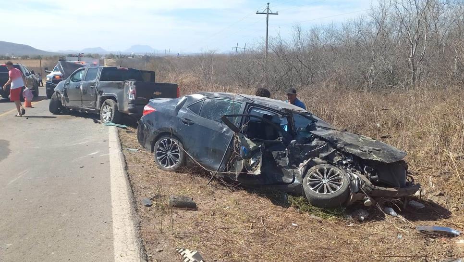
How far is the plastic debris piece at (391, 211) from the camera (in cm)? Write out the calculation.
Opposite edges: (383, 209), (398, 215)
Actual span ≈ 22.1 cm
Apparent span = √((398 - 383)² + (215 - 209)²) = 16 px
Focal length ≈ 370 px
Distance = focal length × actual span / apparent span = 370 × 22.1 / 16 = 511.1 cm
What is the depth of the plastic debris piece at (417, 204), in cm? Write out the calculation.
Opposite edges: (409, 201), (424, 207)
Actual span ≈ 25.0 cm
Apparent span = √((424 - 409)² + (207 - 201)²) = 16 px
Distance = focal length × actual span / apparent span = 370 × 25.0 / 16 = 578.1 cm
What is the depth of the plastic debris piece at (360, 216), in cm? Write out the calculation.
Opposite edges: (352, 214), (369, 214)
Actual span ≈ 23.4 cm
Apparent span = 369 - 352 = 17 px
Distance = focal length × actual span / apparent span = 370 × 23.4 / 17 = 509.3 cm
